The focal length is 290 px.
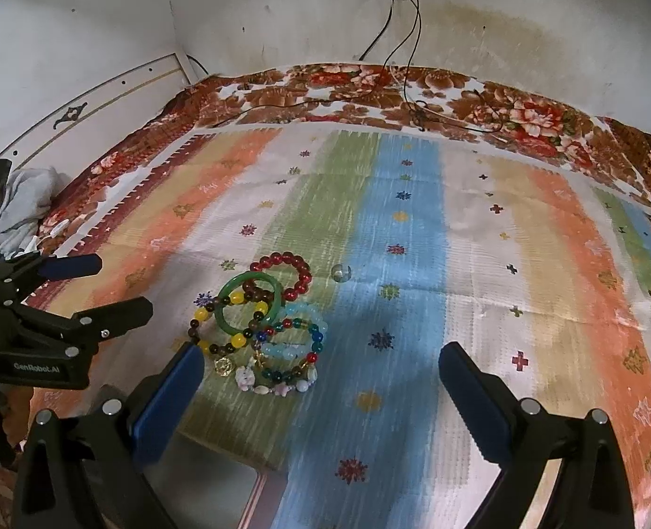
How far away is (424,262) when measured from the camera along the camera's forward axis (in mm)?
312

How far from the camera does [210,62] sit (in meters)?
0.957

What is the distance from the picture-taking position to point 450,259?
311 millimetres

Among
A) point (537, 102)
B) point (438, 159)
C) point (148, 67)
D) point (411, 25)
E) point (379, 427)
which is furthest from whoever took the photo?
point (148, 67)

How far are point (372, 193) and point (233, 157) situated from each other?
30.3cm

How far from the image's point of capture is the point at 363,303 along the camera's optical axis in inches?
11.18

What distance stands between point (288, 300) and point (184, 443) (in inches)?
7.14

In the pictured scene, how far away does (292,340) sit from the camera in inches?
10.23

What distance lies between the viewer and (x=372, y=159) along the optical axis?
48.7cm

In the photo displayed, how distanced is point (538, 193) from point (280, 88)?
80.0cm

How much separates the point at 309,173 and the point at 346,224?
0.148 meters

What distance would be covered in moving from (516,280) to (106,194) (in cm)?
77.4

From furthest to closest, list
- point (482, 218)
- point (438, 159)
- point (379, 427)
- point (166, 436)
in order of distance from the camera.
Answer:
point (438, 159), point (482, 218), point (379, 427), point (166, 436)

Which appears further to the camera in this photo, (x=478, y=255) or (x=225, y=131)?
(x=225, y=131)

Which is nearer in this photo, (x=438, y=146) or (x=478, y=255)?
(x=478, y=255)

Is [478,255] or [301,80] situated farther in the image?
[301,80]

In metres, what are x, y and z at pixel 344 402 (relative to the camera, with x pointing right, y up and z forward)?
(0.016, -0.112, 0.216)

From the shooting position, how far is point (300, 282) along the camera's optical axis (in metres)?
0.302

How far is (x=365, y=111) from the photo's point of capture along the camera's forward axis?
674mm

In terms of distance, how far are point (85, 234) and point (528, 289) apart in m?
0.712

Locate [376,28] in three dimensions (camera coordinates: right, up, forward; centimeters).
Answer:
(17.3, 79.1, 72.0)

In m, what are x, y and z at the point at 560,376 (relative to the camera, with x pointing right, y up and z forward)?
(0.233, -0.110, 0.199)

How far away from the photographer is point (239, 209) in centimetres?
40.8
